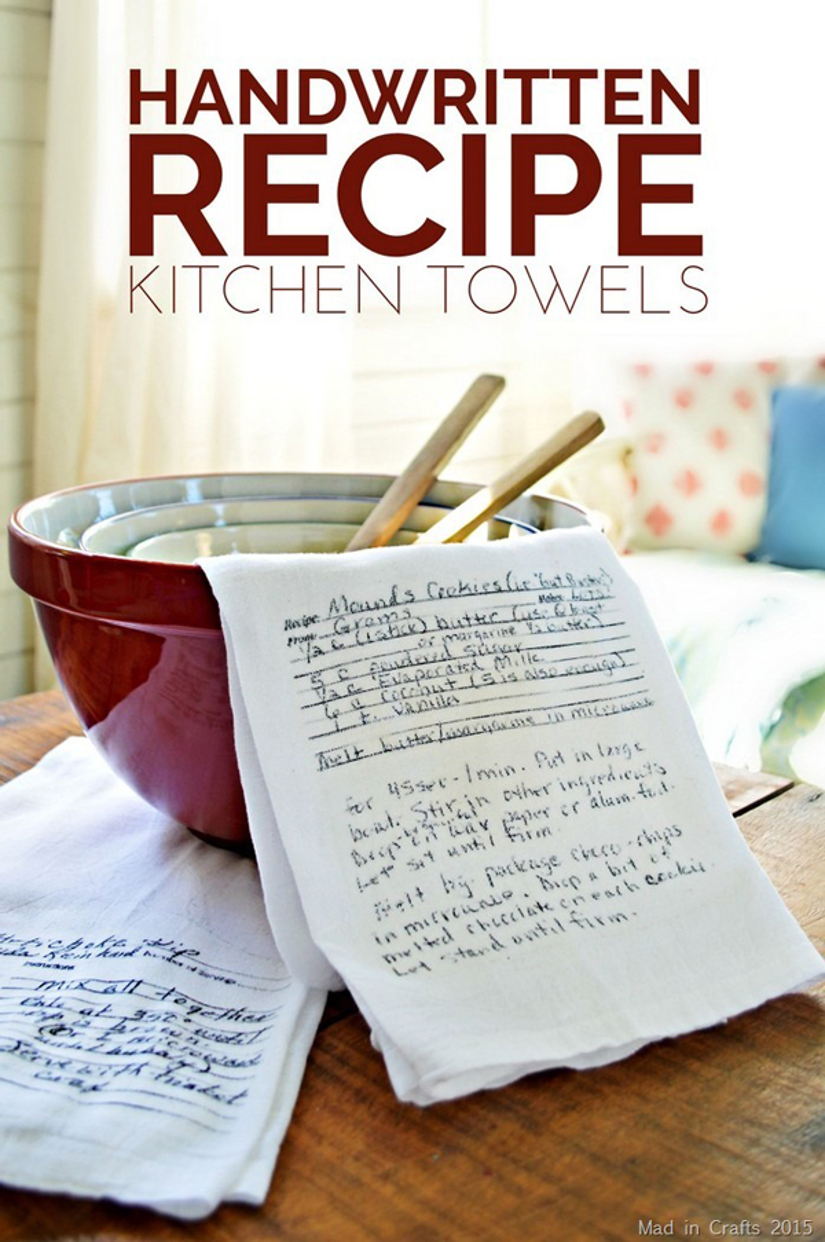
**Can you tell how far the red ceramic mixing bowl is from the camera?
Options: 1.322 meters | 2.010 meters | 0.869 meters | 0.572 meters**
0.869 meters

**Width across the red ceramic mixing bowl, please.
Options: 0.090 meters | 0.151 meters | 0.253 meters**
0.253 meters

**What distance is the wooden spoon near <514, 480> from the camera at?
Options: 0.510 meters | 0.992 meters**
0.992 meters

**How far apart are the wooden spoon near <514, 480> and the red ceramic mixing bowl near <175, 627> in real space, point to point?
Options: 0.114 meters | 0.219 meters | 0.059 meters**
0.219 meters

